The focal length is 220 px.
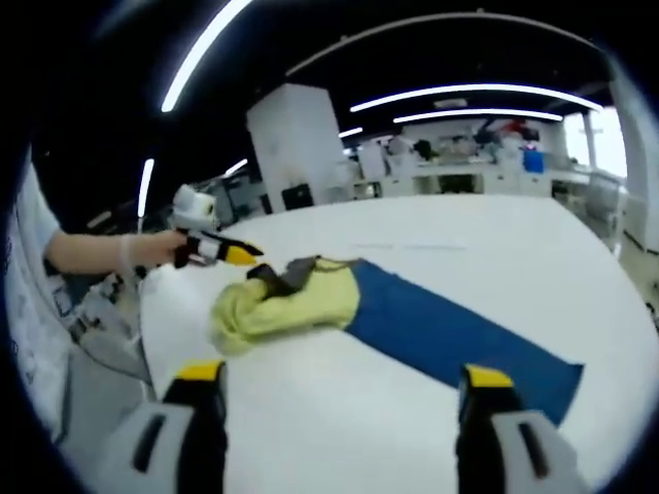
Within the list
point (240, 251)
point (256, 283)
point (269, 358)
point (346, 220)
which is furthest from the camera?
point (346, 220)

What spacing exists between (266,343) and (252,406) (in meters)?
0.114

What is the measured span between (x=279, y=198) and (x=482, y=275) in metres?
3.230

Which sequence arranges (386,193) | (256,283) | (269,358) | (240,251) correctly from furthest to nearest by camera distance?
(386,193), (256,283), (240,251), (269,358)

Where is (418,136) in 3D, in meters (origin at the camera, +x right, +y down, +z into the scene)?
(2.214, -3.649, 4.940)

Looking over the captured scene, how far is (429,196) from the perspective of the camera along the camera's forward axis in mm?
941

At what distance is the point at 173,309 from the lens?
51.3cm

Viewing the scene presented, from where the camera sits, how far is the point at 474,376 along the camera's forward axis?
0.268ft

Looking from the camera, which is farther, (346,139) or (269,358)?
(346,139)

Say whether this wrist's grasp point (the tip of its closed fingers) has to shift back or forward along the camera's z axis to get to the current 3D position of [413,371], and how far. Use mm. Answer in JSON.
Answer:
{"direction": "forward", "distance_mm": 78}

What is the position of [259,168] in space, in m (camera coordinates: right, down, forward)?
(-1.284, -1.603, 3.077)

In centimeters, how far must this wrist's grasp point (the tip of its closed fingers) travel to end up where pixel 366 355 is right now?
12.9

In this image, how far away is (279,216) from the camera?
1.468 m

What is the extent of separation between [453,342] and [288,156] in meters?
3.108

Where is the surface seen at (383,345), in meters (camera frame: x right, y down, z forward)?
(0.055, 0.097, 0.250)

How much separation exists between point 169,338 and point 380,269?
511 millimetres

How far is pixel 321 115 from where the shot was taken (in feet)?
9.114

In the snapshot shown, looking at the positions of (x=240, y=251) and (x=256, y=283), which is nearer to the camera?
(x=240, y=251)

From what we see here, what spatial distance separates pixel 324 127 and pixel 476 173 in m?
2.321

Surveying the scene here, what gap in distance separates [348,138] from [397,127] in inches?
59.74

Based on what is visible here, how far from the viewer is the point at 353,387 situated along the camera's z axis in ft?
0.680

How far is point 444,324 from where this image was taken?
0.249 m

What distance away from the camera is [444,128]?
181.24 inches

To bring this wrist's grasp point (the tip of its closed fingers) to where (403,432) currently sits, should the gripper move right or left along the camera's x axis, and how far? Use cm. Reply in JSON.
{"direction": "right", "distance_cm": 4.6}

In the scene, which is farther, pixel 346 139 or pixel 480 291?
pixel 346 139

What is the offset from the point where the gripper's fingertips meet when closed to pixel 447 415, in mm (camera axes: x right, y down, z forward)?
(88, 81, 18)

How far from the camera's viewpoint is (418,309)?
11.40 inches
